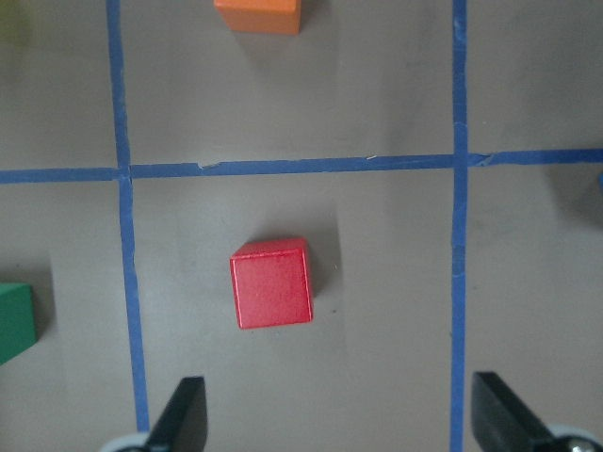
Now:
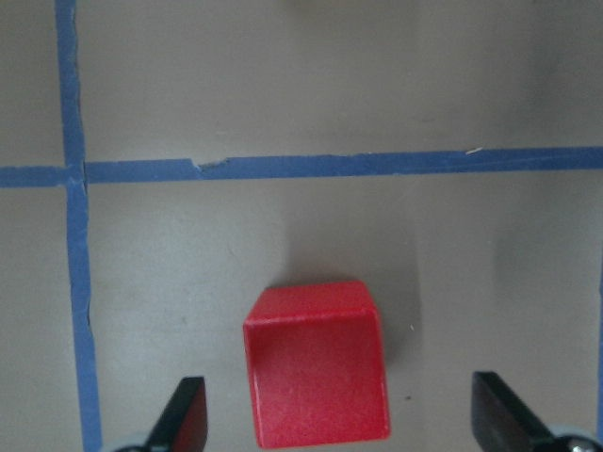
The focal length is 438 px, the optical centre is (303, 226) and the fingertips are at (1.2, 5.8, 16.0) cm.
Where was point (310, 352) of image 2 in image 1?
[267, 274]
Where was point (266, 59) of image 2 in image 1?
[243, 100]
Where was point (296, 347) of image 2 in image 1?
[259, 271]
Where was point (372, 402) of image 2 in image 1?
[302, 301]
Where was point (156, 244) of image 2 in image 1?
[176, 216]
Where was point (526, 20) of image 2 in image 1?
[401, 77]
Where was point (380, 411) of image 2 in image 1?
[306, 306]
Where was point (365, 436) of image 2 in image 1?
[298, 320]
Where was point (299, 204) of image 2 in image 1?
[264, 191]
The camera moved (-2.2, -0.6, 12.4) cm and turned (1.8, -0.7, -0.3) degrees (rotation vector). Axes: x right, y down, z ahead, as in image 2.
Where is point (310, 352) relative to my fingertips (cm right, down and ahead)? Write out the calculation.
Same point in image 1: (267, 274)
Lens distortion: small
Corrected for the turn = (267, 274) rotated by (-1.8, 0.7, 0.3) degrees = (272, 288)
Disparity in y = 288 − 352 = -64 px
Pixels from centre = 288 − 226 = 62 px
Depth = (focal length × move down − pixels from centre × move ahead) ÷ disparity = (438 × (-0.6) − 62 × 12.4) ÷ (-64) = (-262.8 − 768.8) ÷ (-64) = -1031.6 ÷ (-64) = 16.1 cm
Right of the camera = (x − centre x) × depth ÷ focal length = (310 − 303) × 16.1 ÷ 438 = 0.3 cm
Down from the camera = (y − centre y) × depth ÷ focal length = (352 − 226) × 16.1 ÷ 438 = 4.6 cm
Offset = (right, down, depth) − fingertips = (0.3, 4.6, 16.1) − (1.2, 5.8, 16.0) = (-0.9, -1.2, 0.1) cm
If I closed now, would that point be between the fingertips? maybe
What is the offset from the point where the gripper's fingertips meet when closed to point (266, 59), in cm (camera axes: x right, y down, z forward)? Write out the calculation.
Same point in image 1: (243, 100)
Lens distortion: small
Corrected for the turn = (243, 100) rotated by (-1.8, 0.7, 0.3) degrees = (250, 115)
Disparity in y = 115 − 59 = 56 px
Pixels from centre = 115 − 226 = -111 px
Depth = (focal length × move down − pixels from centre × move ahead) ÷ disparity = (438 × (-0.6) − (-111) × 12.4) ÷ 56 = (-262.8 − (-1376.4)) ÷ 56 = 1113.6 ÷ 56 = 19.9 cm
Right of the camera = (x − centre x) × depth ÷ focal length = (266 − 303) × 19.9 ÷ 438 = -1.7 cm
Down from the camera = (y − centre y) × depth ÷ focal length = (59 − 226) × 19.9 ÷ 438 = -7.6 cm
Offset = (right, down, depth) − fingertips = (-1.7, -7.6, 19.9) − (1.2, 5.8, 16.0) = (-2.9, -13.4, 3.9) cm
If I closed now, would that point be between the fingertips? no
